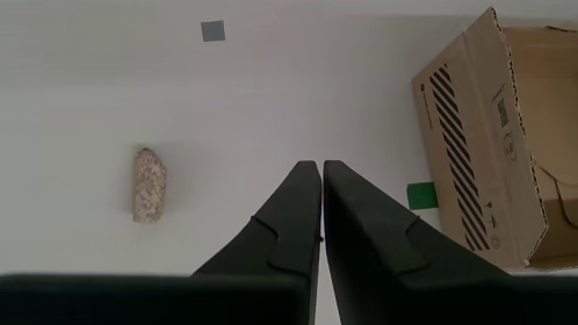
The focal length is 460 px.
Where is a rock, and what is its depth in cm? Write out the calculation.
Location: (151, 175)
Edges: (150, 150), (150, 222)
Size in the image = 222 - 150 = 72 px
Real size ≈ 6.2 cm
Depth = focal length · real size / size in the image = 460 · 6.2 / 72 = 39.6 cm
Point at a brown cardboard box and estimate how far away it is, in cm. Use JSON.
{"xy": [569, 132], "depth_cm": 50.5}
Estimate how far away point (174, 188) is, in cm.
41.0
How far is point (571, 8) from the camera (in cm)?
55.8
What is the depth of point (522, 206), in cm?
31.9
